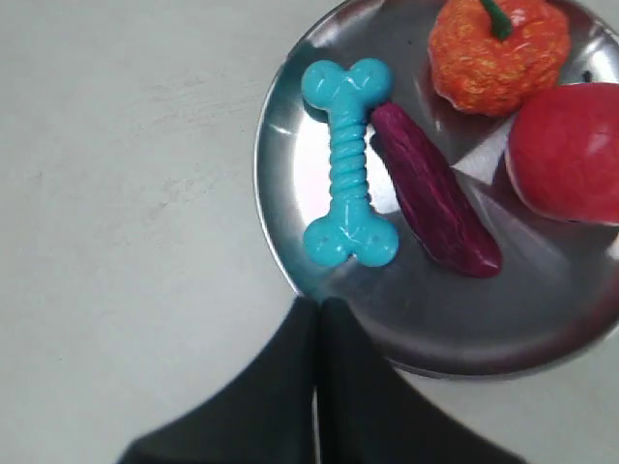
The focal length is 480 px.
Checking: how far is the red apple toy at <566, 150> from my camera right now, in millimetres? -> Approximately 245 mm.
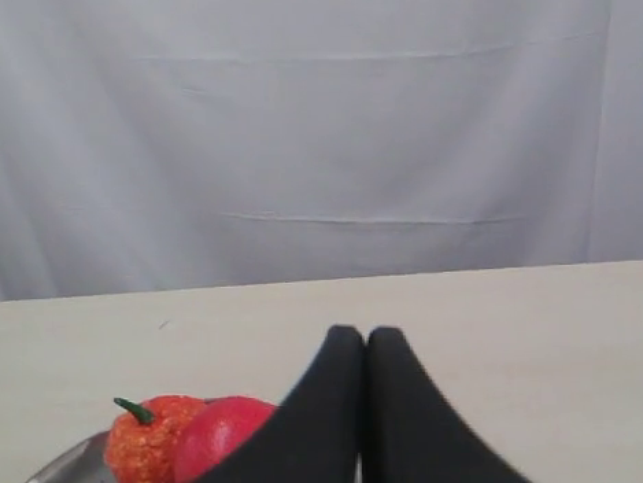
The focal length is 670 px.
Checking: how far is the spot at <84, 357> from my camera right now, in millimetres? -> Approximately 728 mm.
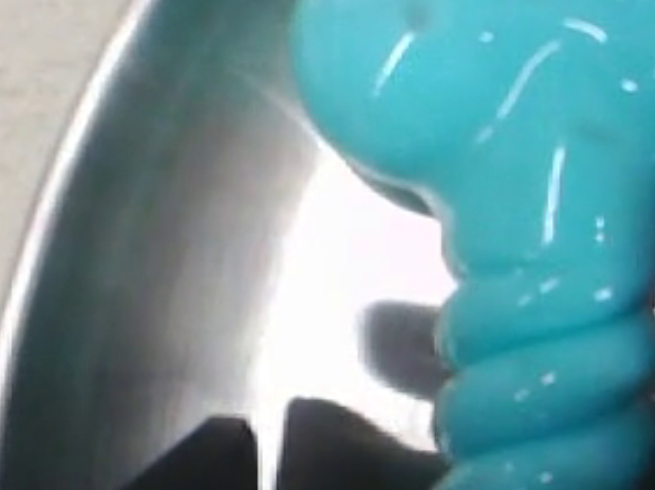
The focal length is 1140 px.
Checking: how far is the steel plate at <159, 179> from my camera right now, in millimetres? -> Approximately 137 mm.
